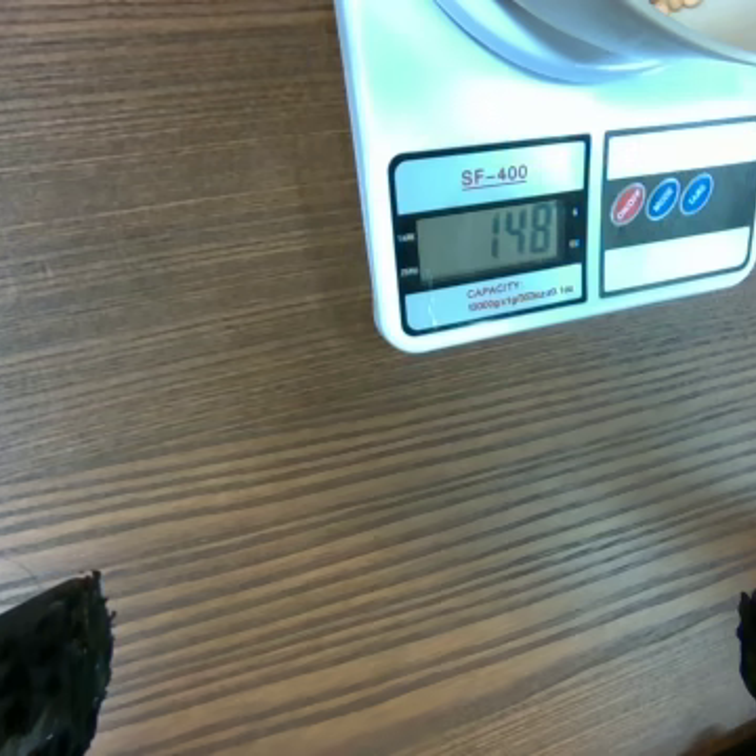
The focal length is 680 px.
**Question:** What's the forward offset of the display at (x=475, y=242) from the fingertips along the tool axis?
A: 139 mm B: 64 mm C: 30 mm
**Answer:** A

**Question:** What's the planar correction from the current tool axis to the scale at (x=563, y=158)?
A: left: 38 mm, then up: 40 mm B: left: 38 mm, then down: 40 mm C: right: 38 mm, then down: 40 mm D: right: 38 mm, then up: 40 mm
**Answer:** D

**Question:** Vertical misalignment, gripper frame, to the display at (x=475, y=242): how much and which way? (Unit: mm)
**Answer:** Up: 17 mm.

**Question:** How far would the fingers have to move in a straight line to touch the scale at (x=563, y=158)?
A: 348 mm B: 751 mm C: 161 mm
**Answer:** C

